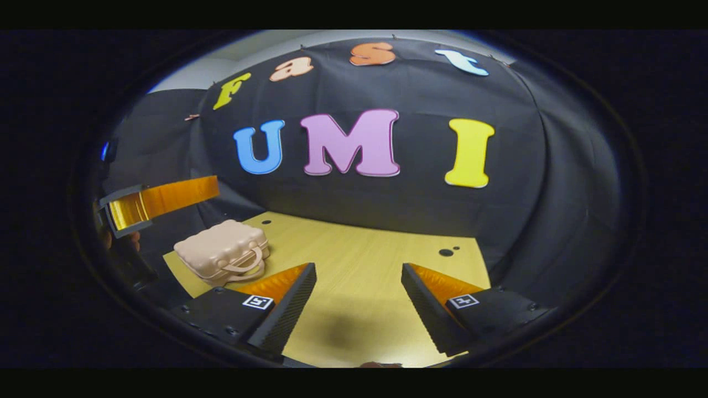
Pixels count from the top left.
deeper of the spot at (442, 187) and the spot at (370, 309) = spot at (442, 187)
lens-to-spot at (443, 117) distance (mm) = 389
measured depth of the spot at (310, 250) (mm) = 593
the spot at (343, 297) z-depth (mm) = 377
the spot at (431, 100) depth value (mm) = 375
viewer distance to the spot at (492, 177) (mm) = 419
